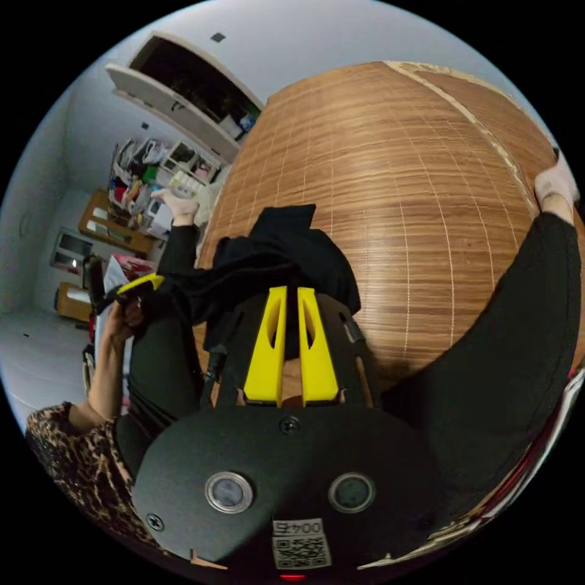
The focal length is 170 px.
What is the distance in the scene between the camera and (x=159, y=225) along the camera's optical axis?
2.170m

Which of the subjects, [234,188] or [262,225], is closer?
[262,225]

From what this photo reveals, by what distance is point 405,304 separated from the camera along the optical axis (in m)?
0.229

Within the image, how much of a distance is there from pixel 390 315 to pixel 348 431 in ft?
0.772

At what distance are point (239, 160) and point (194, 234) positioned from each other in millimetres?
412

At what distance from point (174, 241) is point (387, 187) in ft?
2.640

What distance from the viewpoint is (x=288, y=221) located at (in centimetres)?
37.2

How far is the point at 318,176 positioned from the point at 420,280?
33.4cm

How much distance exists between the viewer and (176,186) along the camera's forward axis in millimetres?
1979

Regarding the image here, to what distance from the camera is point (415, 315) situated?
218mm

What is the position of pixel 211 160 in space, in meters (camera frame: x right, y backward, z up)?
(-1.407, -2.105, 2.301)

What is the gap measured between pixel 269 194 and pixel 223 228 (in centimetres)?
19.0

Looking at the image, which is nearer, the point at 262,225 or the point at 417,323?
the point at 417,323

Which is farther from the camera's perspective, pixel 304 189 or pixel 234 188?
pixel 234 188

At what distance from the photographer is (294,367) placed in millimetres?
294

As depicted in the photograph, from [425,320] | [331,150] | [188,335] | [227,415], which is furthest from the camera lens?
[188,335]

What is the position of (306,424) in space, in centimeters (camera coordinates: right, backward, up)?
(0.4, -4.5, -4.0)

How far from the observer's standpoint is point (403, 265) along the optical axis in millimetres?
238

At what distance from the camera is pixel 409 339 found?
21.7 cm

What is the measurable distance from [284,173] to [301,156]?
7.5 cm

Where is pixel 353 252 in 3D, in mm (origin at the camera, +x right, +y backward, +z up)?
(103, -285, 80)

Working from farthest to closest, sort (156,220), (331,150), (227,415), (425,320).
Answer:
(156,220) > (331,150) > (425,320) > (227,415)

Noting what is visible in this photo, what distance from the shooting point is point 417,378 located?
7.71 inches
